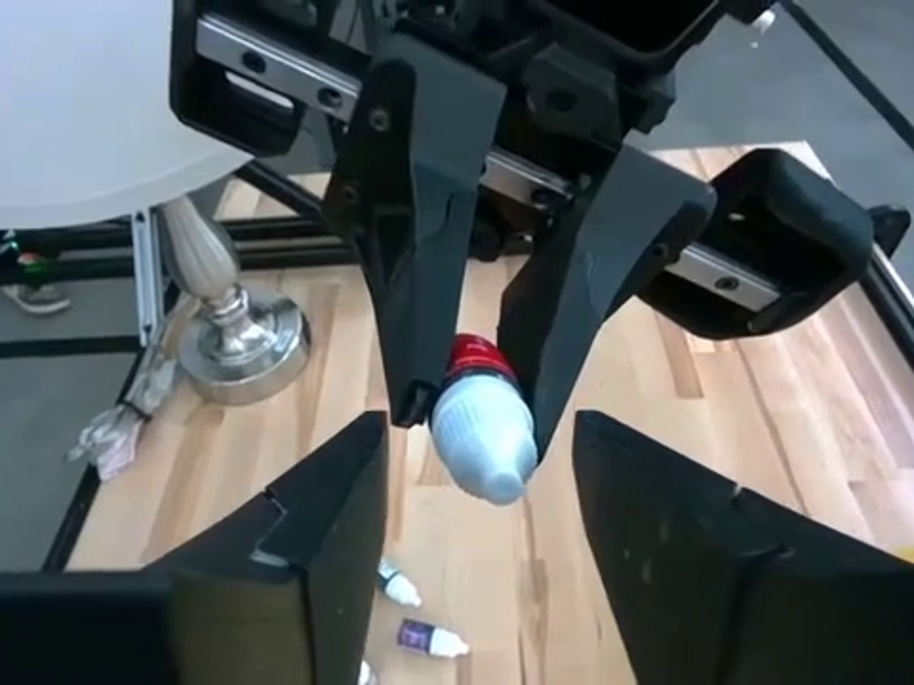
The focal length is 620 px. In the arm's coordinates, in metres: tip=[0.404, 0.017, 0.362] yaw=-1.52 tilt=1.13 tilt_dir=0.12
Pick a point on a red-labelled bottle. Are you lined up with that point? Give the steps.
Red-labelled bottle: pixel (482, 425)
Where the gripper would land, going straight down: (493, 443)
Gap right in the image ≈ -0.001 m
Gap up in the image ≈ -0.004 m
Image right, in the arm's axes = (cos(yaw), sin(yaw)) = (cos(-1.52), sin(-1.52)) = (0.051, -0.999)
Image up, in the arm's axes = (-sin(yaw), cos(yaw)) = (0.999, 0.051)
Move = gap right · image right + gap up · image up = -0.001 · (0.051, -0.999) + (-0.004) · (0.999, 0.051) = (-0.004, 0.001) m
Target = tip + move = (0.404, 0.017) + (-0.004, 0.001) = (0.400, 0.018) m
Length of the move = √((-0.004)² + 0.001²) = 0.004 m
Lined up (within 0.02 m)? 0.004 < 0.02, so yes
